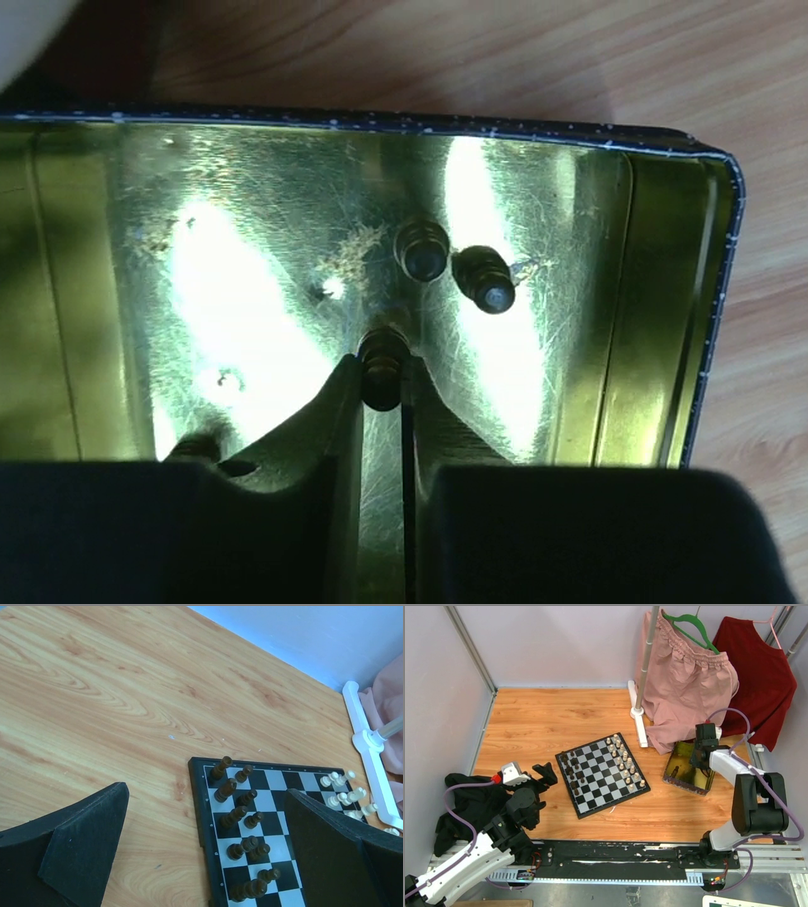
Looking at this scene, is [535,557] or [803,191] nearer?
[535,557]

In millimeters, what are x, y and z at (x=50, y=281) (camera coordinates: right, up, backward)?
(-102, 6, -157)

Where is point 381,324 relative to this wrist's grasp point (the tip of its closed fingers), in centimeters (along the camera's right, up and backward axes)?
(-0.2, 1.2, -1.7)

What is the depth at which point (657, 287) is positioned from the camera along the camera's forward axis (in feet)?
0.45

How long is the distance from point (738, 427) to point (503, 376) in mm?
84

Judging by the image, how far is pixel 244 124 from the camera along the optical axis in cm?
10.1

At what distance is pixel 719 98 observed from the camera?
0.15m

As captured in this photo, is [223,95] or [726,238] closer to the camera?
[726,238]

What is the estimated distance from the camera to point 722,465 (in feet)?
0.60

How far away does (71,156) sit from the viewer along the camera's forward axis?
0.15m

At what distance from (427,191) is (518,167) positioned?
0.087 ft

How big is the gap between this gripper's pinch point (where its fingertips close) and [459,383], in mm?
33

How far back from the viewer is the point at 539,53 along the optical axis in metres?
0.15

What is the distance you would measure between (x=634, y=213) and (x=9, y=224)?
0.555 ft

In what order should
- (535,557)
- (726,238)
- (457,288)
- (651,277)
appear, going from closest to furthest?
(535,557) → (726,238) → (651,277) → (457,288)

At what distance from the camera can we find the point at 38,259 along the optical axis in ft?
0.50

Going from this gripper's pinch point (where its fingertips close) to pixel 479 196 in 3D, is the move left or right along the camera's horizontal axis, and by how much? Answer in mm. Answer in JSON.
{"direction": "right", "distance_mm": 26}

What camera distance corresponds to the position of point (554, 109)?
0.495 ft

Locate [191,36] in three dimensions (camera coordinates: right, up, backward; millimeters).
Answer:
(-57, 72, -145)

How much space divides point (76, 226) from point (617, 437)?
171mm

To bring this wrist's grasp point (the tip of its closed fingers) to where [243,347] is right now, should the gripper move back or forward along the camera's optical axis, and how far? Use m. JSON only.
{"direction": "forward", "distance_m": 0.020}

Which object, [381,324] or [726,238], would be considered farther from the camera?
[381,324]

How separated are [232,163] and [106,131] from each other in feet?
0.12

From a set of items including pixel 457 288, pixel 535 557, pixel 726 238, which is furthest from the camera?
pixel 457 288

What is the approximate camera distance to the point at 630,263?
0.16 metres

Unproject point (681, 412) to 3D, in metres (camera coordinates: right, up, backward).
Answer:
(0.064, -0.025, -0.123)

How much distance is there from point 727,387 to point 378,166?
13.3 centimetres
